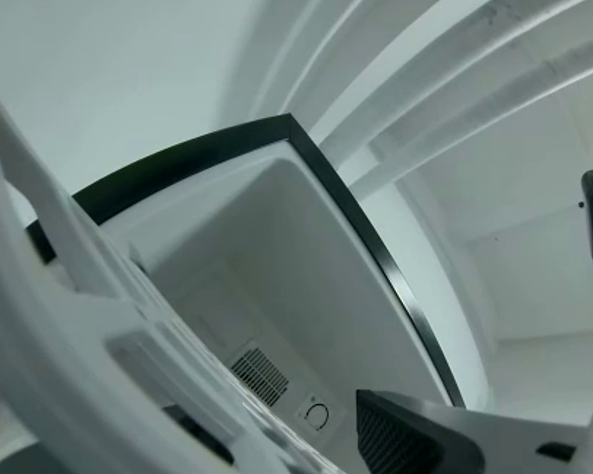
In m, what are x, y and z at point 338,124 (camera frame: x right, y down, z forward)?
(0.181, -0.499, 0.943)

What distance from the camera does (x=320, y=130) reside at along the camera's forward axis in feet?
3.132

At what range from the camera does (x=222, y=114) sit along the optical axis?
2.317 ft

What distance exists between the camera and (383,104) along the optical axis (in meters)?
0.758

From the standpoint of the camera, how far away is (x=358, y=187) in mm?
983

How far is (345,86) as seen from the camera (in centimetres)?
83.5

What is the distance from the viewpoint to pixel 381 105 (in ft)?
2.509

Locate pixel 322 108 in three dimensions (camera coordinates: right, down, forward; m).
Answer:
(0.115, -0.586, 0.961)

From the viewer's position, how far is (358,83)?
82.6 centimetres

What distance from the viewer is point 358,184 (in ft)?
3.221

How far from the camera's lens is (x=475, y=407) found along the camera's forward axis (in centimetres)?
101.9

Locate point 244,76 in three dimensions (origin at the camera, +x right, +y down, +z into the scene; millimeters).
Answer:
(-155, -509, 628)
